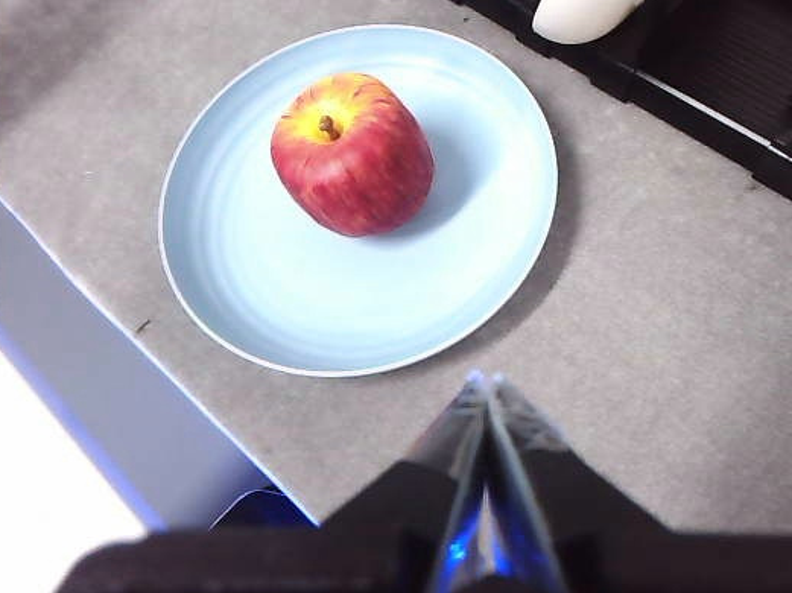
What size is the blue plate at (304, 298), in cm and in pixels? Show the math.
Physical size ≈ 19.9 cm
Edge pixels: (161, 201), (554, 201)
Size in the image = 554 - 161 = 393 px
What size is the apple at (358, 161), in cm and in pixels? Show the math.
Physical size ≈ 7.5 cm
Edge pixels: (296, 99), (413, 216)
Size in the image = √((413 - 296)² + (216 - 99)²) = 165 px
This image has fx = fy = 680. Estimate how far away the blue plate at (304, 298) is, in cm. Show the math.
Distance = focal length · physical size / size in the image = 680 · 19.9 / 393 = 34.4 cm
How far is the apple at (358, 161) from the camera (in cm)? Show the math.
Distance = focal length · physical size / size in the image = 680 · 7.5 / 165 = 30.9 cm
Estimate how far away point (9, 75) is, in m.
0.429
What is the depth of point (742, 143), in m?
0.339
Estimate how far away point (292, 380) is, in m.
0.329
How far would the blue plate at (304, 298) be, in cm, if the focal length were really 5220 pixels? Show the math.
Distance = focal length · physical size / size in the image = 5220 · 19.9 / 393 = 264.3 cm
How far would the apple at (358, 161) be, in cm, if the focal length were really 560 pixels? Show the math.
Distance = focal length · physical size / size in the image = 560 · 7.5 / 165 = 25.5 cm
